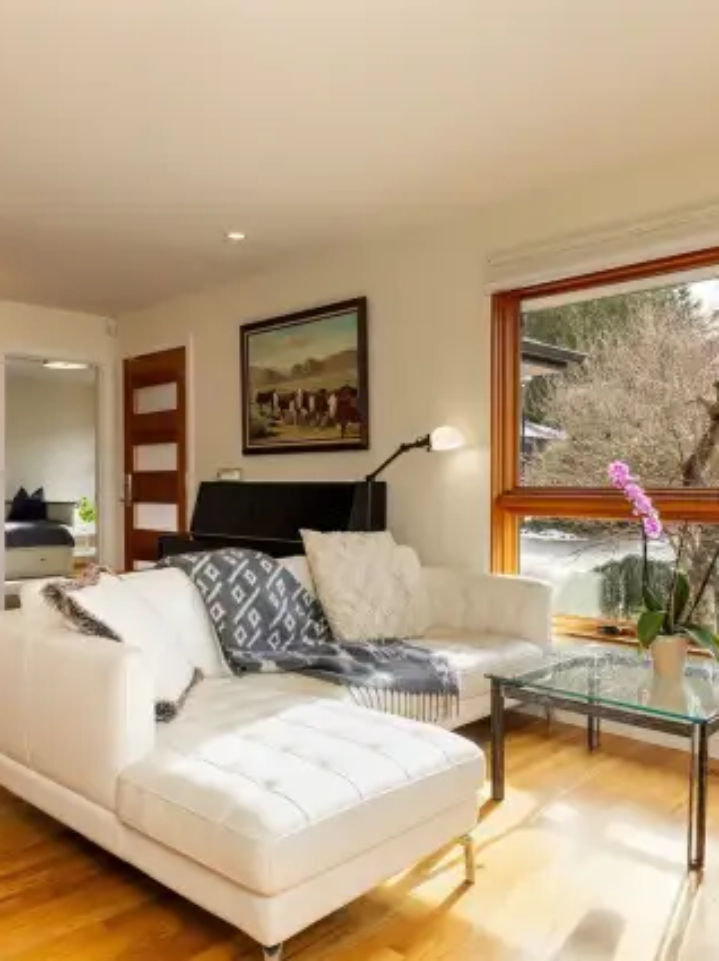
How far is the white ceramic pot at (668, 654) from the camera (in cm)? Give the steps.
Edges: (668, 634), (668, 678)
True size ≈ 14.3 cm
Apparent size = 678 - 634 = 44 px
Focal length ≈ 800 px
Depth = focal length · true size / apparent size = 800 · 14.3 / 44 = 260.0 cm
